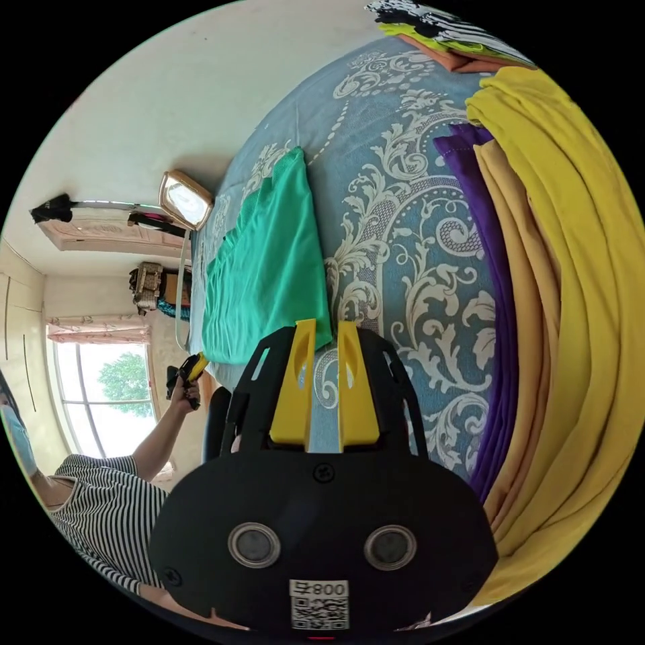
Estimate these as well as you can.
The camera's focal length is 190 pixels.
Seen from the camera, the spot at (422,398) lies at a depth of 18.6 cm.
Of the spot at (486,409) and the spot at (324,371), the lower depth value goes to the spot at (486,409).
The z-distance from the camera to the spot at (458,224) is 15.8 cm.
